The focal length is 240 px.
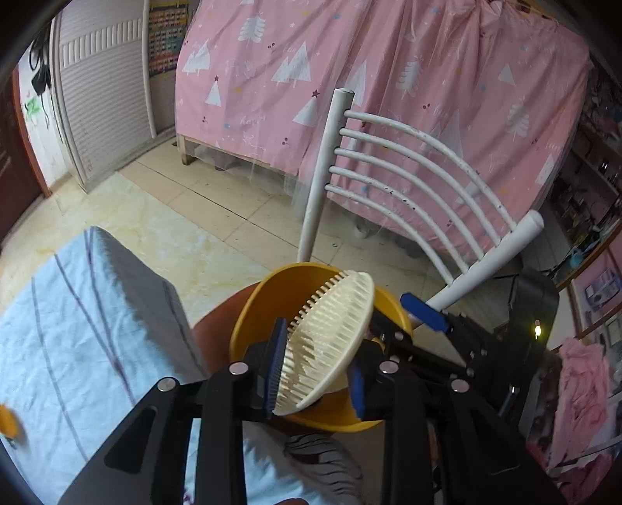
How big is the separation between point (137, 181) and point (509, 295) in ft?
9.09

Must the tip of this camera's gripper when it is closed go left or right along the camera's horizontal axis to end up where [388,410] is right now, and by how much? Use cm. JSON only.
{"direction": "right", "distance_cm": 2.5}

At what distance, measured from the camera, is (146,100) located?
46.24 inches

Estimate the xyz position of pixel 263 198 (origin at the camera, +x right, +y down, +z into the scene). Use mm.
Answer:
(-287, -390, 1345)

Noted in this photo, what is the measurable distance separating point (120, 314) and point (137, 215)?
4.430 feet

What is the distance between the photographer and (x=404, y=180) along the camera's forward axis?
92.3cm

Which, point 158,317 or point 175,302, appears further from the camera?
point 175,302

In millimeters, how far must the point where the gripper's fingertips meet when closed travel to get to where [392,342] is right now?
62

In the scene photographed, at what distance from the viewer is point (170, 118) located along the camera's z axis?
5.051 feet

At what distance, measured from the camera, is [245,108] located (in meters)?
0.97

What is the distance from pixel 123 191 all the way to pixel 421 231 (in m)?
1.82

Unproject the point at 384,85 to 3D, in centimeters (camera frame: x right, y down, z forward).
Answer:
(27.8, -69.5, 70.2)

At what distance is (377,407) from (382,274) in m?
1.16

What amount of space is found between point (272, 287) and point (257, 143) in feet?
3.31

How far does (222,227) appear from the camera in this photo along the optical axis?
1170 mm

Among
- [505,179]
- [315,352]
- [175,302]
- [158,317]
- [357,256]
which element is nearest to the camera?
[315,352]

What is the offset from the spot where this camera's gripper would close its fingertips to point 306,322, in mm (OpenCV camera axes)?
(-3, -5, -12)

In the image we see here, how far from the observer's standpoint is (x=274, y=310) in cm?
35.9

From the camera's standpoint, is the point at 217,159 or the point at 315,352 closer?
the point at 315,352

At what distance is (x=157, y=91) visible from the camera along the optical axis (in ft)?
4.05

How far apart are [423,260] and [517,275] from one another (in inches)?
36.51

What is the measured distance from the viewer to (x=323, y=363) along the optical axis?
9.0 cm

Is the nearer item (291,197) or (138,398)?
(138,398)

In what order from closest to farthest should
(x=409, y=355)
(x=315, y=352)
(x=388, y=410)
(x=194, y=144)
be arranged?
(x=388, y=410) < (x=315, y=352) < (x=409, y=355) < (x=194, y=144)

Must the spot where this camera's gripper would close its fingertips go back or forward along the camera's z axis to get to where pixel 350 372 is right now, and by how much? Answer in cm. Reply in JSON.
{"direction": "back", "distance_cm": 4.7}

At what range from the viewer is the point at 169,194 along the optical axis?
1.25m

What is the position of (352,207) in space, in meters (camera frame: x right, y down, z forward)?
(0.182, -0.259, 1.055)
